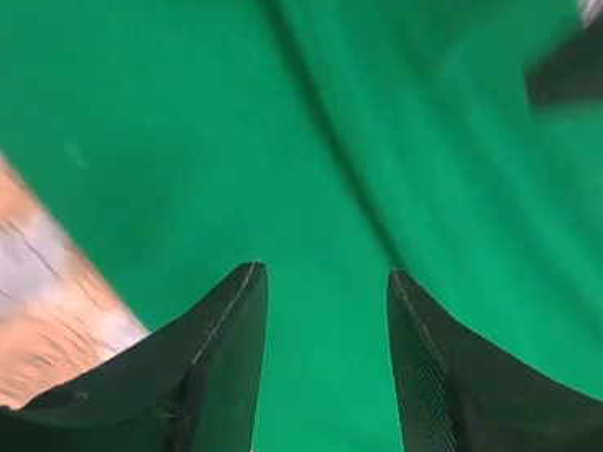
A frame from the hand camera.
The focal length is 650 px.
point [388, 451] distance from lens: 26.6 centimetres.
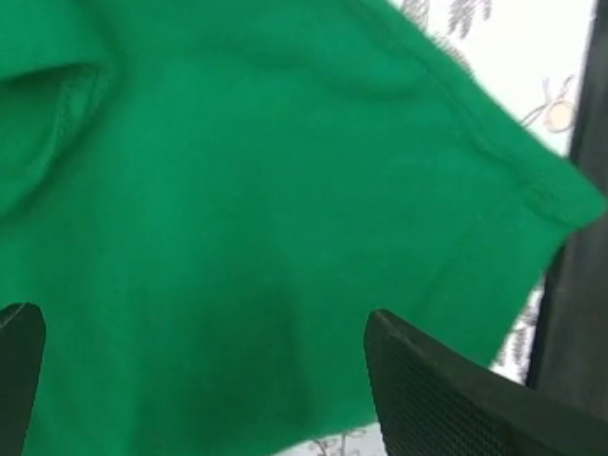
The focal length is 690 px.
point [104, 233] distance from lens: 18.8 centimetres.
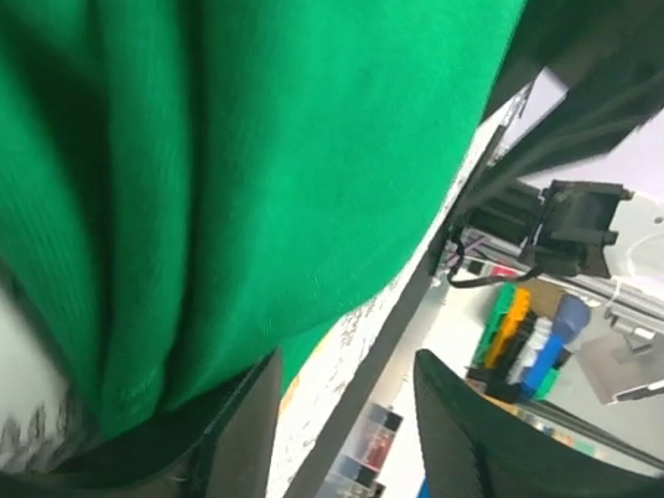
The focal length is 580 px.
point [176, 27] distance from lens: 6.8 centimetres.
